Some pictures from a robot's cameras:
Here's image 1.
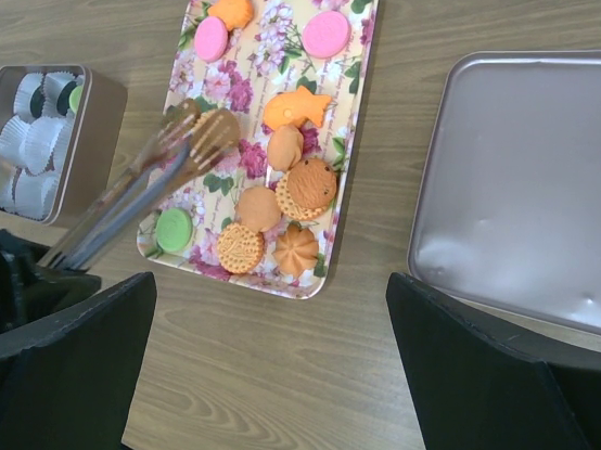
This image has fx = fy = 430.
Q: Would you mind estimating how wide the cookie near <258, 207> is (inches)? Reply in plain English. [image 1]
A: To grasp the cookie near <258, 207>, the gripper must open about 1.6 inches.
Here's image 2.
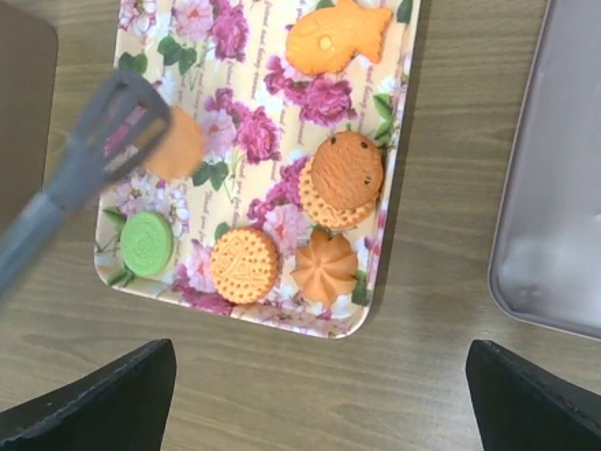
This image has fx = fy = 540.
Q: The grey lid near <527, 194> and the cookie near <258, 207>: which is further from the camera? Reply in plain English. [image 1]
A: Out of the grey lid near <527, 194> and the cookie near <258, 207>, the one further from the camera is the cookie.
